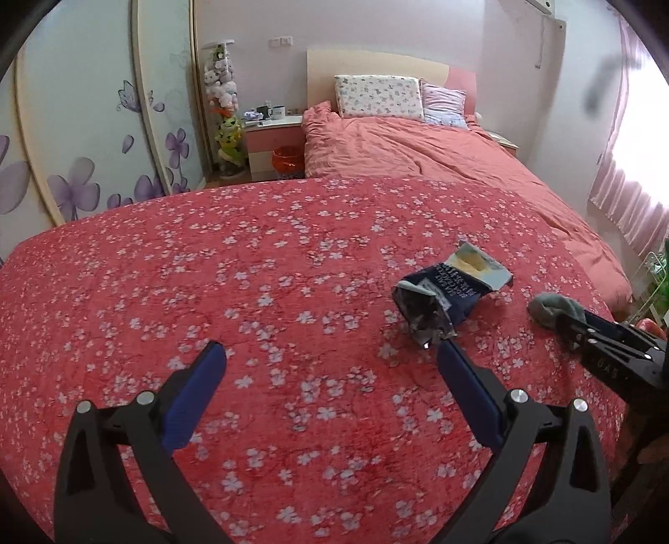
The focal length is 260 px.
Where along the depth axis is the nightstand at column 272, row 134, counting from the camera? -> 59.4 in or so.
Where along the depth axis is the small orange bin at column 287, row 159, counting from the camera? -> 58.7 in or so.
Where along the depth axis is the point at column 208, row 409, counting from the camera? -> 5.0 in or so.
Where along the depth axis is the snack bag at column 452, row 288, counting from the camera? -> 6.3 in or so.
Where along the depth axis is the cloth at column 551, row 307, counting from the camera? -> 6.4 in or so.
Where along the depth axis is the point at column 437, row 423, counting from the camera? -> 5.0 in or so.
